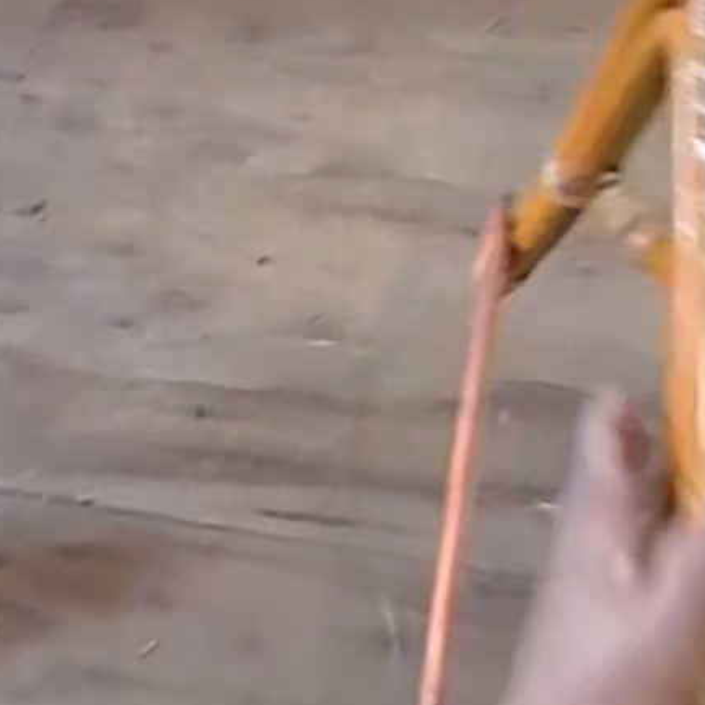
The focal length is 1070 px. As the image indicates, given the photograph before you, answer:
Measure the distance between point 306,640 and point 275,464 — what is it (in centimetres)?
14.1

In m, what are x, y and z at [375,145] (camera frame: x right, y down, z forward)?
(0.022, -0.206, 1.049)

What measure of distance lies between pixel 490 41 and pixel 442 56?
6.1 cm

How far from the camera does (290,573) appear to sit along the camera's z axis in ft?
2.96

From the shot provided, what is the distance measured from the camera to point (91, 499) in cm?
92.3

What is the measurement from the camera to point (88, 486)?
927 mm

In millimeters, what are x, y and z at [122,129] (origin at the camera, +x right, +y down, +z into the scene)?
(-240, -232, 1090)

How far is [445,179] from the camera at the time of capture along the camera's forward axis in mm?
1032

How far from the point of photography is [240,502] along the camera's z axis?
0.92 metres

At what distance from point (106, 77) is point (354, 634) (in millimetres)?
623

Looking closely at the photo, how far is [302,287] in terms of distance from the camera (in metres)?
1.01

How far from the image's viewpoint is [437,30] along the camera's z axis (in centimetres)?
113.1

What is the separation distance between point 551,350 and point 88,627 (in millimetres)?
448

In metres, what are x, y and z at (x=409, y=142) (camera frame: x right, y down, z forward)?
(0.056, -0.208, 1.046)

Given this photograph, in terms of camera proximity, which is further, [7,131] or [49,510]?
[7,131]

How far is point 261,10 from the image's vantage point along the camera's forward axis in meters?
1.20

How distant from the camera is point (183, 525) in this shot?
91.3 centimetres

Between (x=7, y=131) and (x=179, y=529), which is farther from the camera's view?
(x=7, y=131)

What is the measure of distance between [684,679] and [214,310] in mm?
723

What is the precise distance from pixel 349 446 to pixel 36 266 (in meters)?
0.35
